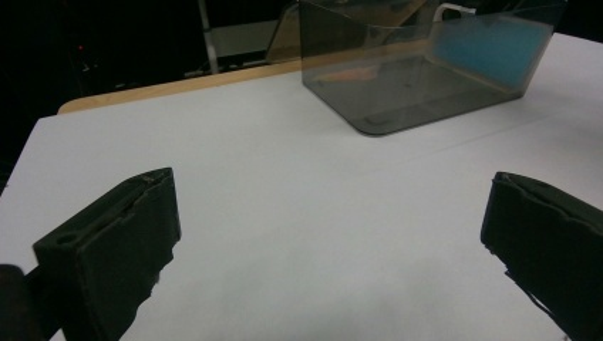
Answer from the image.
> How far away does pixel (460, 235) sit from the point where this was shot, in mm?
203 millimeters
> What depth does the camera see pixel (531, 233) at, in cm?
7.5 centimeters
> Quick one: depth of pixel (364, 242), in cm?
20.0 centimeters
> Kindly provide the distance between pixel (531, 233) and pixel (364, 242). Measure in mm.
130 millimeters
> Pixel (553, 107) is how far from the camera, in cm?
33.7 centimeters
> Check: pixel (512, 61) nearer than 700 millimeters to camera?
yes
